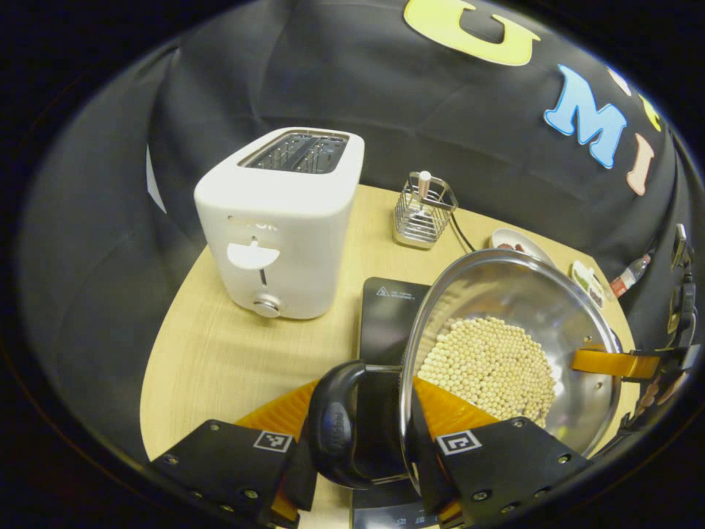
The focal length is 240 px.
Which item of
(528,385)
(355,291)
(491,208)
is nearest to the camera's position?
(528,385)

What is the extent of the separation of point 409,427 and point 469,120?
58.4 centimetres

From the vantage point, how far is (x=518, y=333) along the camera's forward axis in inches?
8.38

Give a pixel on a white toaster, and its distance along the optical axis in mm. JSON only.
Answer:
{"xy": [280, 220], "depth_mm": 157}

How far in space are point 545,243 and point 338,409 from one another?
77.9 cm

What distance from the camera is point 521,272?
0.656ft

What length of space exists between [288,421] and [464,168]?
2.008ft

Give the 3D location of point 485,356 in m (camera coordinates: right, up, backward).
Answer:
(0.130, -0.104, -0.189)

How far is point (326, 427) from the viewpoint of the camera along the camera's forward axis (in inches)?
3.11

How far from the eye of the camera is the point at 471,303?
0.702 feet

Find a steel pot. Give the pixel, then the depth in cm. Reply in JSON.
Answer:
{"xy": [523, 300], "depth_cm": 21.4}

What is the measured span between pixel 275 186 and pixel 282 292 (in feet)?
0.381

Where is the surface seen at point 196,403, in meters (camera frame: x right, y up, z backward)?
(-0.179, -0.173, -0.172)

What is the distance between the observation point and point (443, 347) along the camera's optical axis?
0.626 ft

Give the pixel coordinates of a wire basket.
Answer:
(421, 213)

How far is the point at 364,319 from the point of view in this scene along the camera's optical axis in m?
0.234

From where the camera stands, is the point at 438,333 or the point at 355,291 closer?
the point at 438,333

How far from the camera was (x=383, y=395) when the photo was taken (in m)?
0.165

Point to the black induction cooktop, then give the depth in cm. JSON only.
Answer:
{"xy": [387, 312], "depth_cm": 24.4}

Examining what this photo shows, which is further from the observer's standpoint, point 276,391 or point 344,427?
point 276,391

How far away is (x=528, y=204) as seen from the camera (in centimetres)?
53.3
